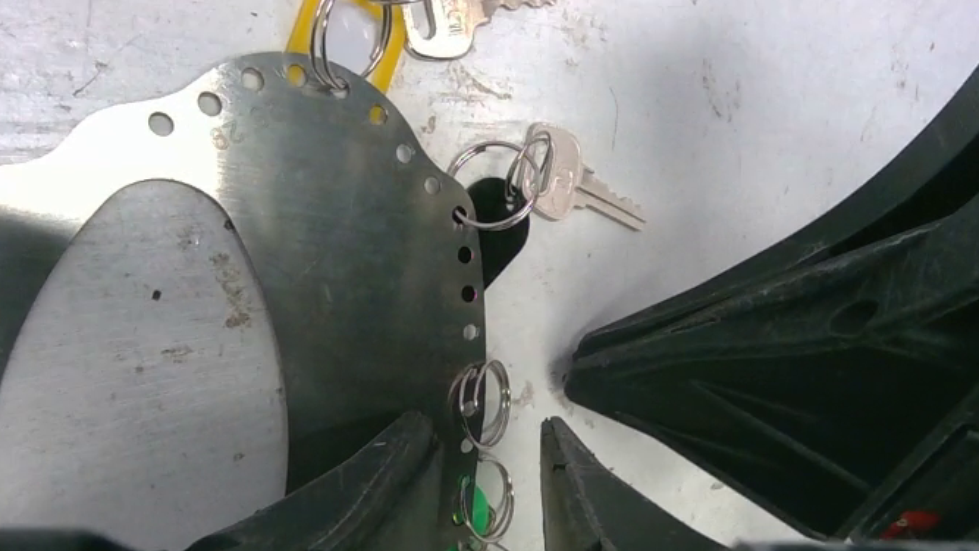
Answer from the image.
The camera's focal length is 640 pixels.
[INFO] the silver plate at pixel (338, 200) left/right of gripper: left
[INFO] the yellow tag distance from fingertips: 9.2 cm
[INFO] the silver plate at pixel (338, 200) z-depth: 13.8 cm
